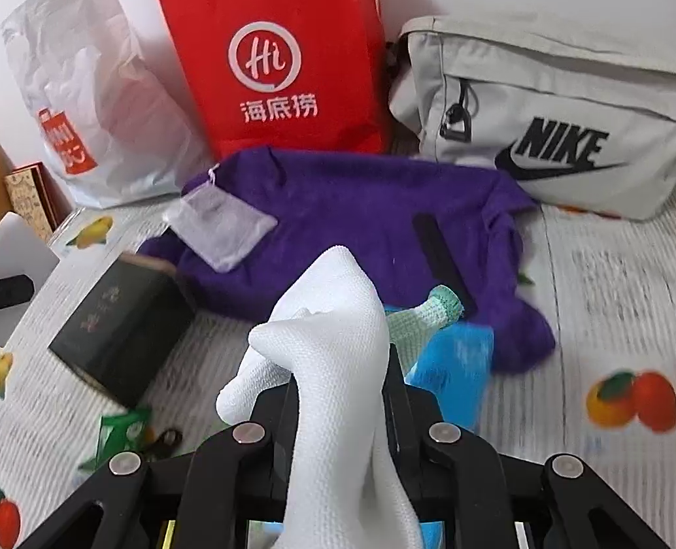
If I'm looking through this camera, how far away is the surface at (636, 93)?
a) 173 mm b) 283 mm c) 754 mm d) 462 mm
b
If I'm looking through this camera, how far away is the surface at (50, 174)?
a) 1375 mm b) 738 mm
b
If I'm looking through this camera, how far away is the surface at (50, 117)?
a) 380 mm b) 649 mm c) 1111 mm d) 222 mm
a
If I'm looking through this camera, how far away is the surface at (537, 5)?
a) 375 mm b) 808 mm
a
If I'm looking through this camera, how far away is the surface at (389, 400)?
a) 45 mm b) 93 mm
b
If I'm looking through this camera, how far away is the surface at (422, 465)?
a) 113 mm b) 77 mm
b
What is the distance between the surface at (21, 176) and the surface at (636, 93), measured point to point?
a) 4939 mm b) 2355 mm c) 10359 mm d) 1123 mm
d
